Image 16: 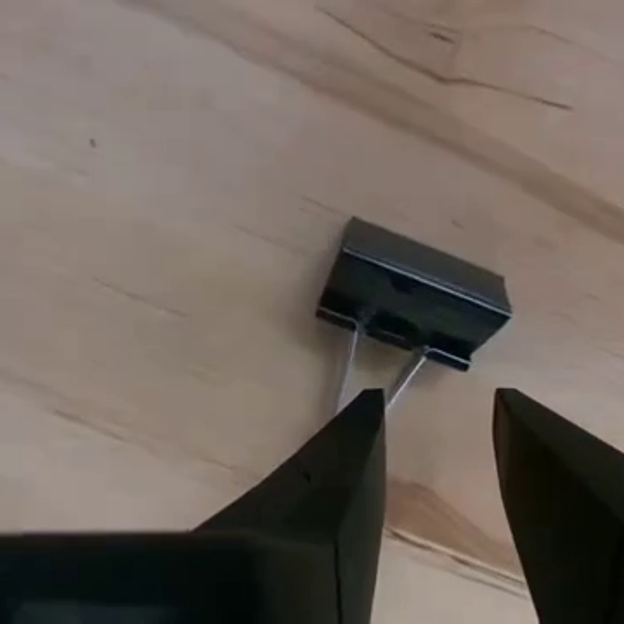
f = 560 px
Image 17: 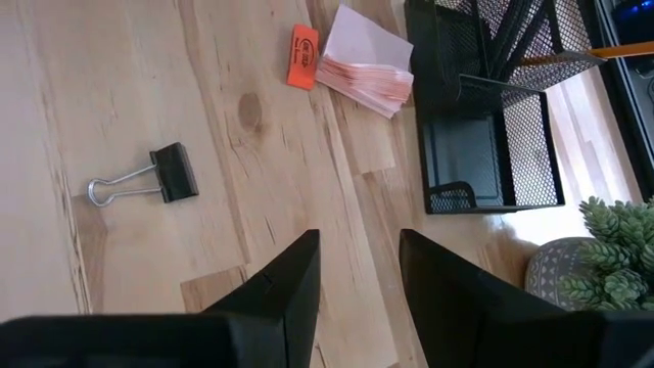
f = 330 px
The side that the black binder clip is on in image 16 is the right.
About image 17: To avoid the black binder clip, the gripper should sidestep right.
